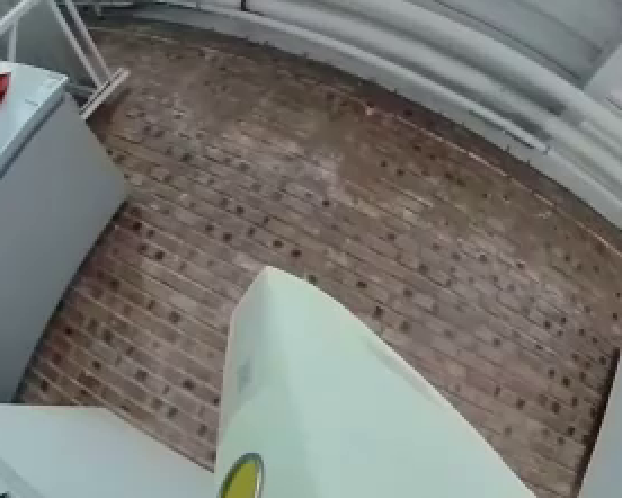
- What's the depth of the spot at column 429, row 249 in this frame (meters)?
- 1.29 m
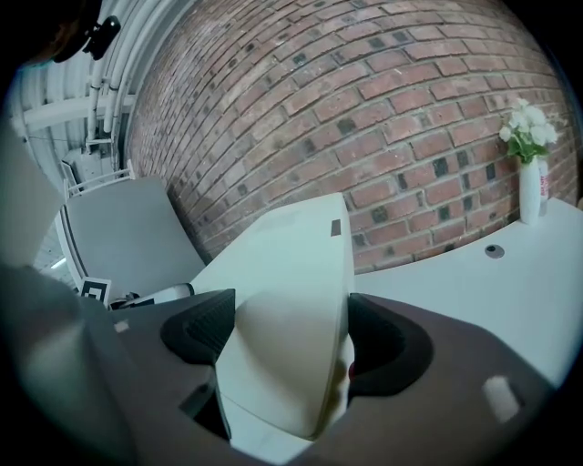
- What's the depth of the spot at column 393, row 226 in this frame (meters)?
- 0.32 m
